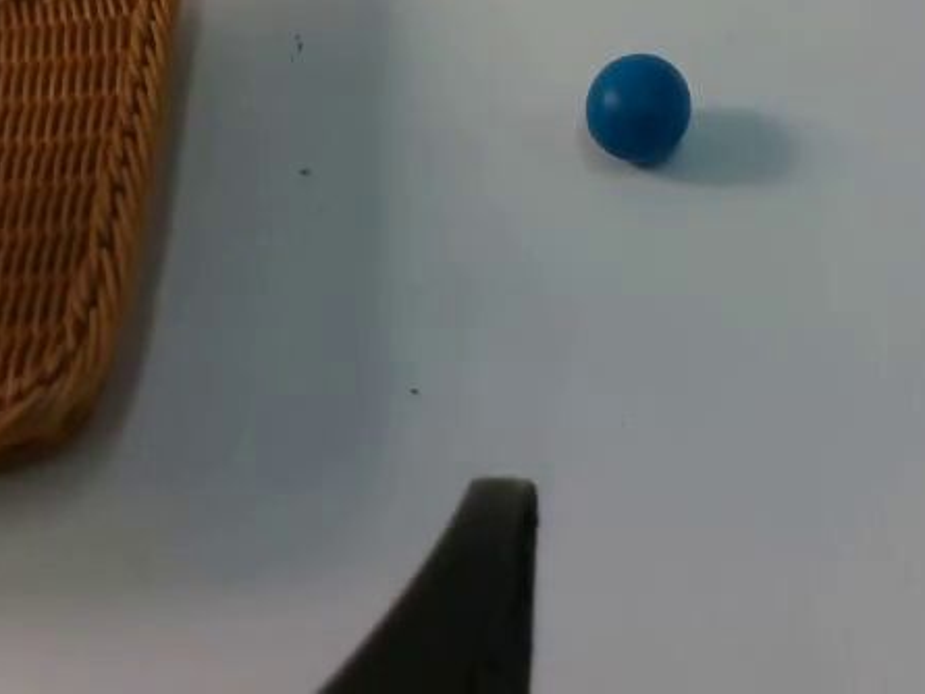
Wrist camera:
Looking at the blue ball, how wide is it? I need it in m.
0.041 m.
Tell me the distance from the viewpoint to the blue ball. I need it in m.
0.502 m.
